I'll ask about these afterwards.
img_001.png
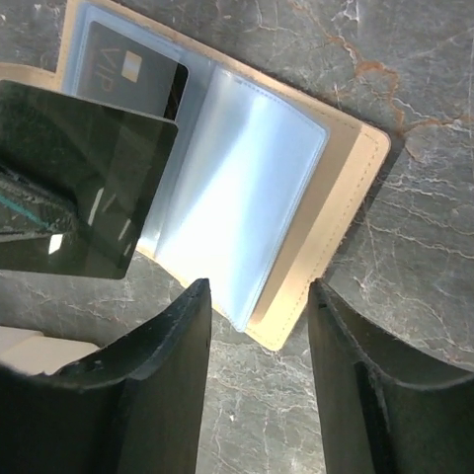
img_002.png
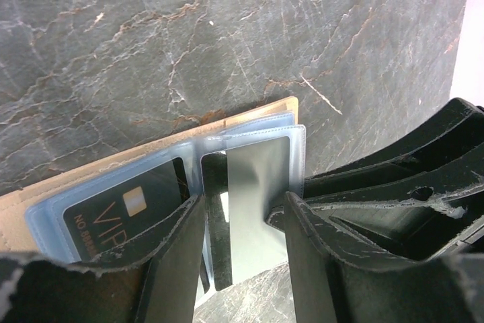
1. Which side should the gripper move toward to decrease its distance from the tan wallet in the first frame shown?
right
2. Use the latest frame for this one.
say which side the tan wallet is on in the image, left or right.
left
